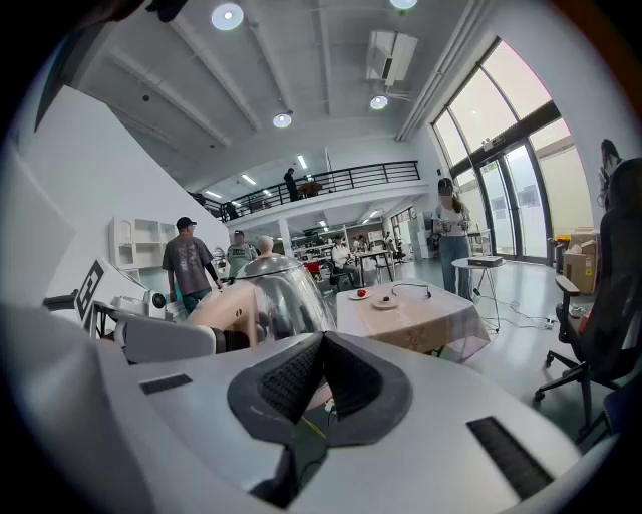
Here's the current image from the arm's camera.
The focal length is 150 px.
Which one is closer to the lens, pixel x=364, y=376 or pixel x=302, y=198, in this image?
Pixel x=364, y=376.
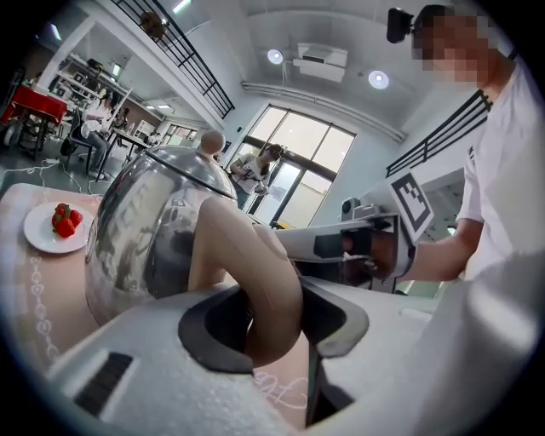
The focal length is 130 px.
Which one is closer to the lens, pixel x=198, y=114 or pixel x=238, y=253, in this image?
Pixel x=238, y=253.
